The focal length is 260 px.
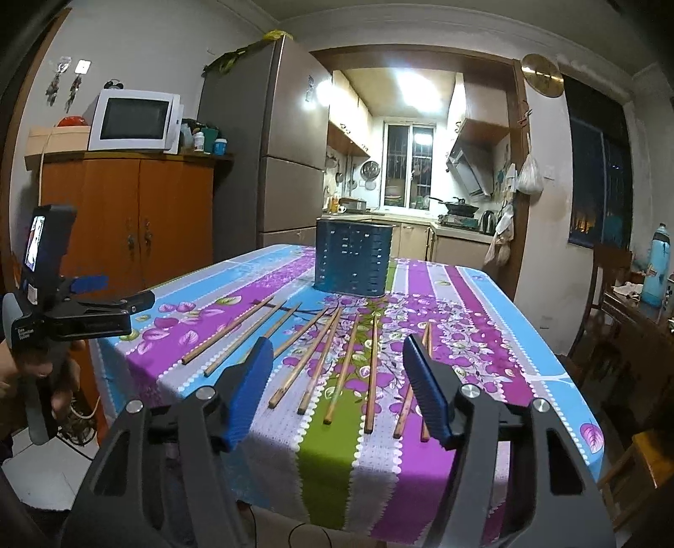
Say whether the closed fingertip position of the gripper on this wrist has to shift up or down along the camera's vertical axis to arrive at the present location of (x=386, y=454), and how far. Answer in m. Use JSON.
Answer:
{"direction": "down", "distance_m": 0.101}

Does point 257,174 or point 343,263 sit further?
point 257,174

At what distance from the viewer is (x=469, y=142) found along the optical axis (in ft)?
6.419

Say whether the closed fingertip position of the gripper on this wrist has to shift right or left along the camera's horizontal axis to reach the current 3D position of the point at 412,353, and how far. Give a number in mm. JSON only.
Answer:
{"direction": "right", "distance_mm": 32}

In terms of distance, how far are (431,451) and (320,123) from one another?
1587 mm

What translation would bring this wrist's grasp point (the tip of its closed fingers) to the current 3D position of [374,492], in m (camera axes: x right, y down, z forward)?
(0.028, 0.134, 0.023)

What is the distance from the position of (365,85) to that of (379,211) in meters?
1.832

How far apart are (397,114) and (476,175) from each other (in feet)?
5.920

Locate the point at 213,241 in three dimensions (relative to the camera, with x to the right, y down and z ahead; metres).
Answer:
(-0.659, -0.198, 1.243)

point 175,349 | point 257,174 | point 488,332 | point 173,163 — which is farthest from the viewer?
point 257,174

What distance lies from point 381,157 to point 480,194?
1.771 meters

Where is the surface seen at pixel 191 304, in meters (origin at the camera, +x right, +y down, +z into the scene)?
(-0.260, 0.045, 0.404)

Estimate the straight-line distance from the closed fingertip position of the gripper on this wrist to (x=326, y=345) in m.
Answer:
0.195

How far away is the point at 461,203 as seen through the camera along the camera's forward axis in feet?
7.124

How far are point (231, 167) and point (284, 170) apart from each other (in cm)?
26.6

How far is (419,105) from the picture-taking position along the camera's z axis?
265.1cm

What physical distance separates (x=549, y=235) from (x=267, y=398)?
1.770m

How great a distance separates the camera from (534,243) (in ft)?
4.164

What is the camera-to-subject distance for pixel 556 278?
1263 millimetres

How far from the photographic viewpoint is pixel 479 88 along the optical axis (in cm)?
132.8

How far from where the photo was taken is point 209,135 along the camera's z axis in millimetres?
933

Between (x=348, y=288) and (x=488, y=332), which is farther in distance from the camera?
(x=348, y=288)

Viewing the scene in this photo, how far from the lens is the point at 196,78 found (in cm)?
101.9

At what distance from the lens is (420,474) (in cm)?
14.5

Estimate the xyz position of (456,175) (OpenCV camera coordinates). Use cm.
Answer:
(158.1, -139.0, 301.5)

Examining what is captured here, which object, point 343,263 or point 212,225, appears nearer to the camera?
point 343,263

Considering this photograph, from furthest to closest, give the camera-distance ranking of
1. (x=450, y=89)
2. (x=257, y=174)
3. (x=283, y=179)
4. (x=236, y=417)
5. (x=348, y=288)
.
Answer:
(x=450, y=89) → (x=283, y=179) → (x=257, y=174) → (x=348, y=288) → (x=236, y=417)
